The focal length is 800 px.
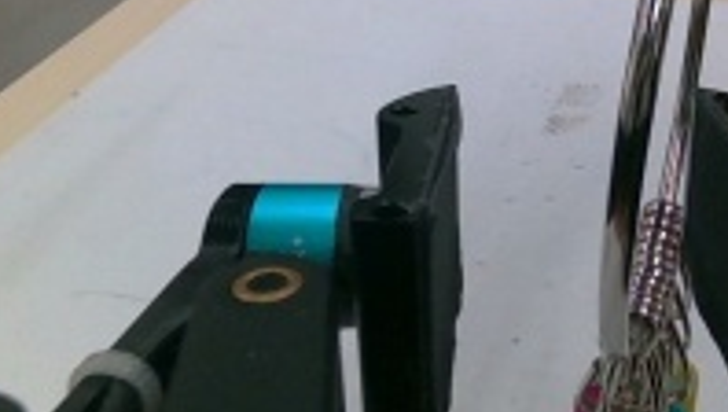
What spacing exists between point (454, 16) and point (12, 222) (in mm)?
284

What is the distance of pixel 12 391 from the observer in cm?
34.9

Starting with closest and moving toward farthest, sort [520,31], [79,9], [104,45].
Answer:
[520,31]
[104,45]
[79,9]

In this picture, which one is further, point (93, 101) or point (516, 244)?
point (93, 101)

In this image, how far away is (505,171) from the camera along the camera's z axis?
0.402 m

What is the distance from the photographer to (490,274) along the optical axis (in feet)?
1.155

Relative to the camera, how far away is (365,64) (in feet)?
1.626

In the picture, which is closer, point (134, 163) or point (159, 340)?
point (159, 340)

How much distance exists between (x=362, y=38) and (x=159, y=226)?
187mm

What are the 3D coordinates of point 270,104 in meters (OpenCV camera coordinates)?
(-0.053, -0.059, 0.475)

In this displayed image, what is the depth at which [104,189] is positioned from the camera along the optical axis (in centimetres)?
43.8

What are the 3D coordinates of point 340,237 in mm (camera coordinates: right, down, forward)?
(-2, 3, 82)

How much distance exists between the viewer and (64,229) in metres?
0.417

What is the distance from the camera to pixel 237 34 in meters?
0.543

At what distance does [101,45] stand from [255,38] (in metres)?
0.128

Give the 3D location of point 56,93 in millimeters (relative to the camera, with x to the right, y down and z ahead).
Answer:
(-196, -75, 552)

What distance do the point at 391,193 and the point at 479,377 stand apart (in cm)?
24.6

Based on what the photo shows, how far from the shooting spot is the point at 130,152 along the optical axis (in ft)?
1.504

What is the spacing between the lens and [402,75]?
48.1cm

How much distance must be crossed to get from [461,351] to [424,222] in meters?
0.256

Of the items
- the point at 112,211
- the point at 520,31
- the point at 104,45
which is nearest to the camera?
the point at 112,211

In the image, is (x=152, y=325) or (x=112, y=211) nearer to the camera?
(x=152, y=325)
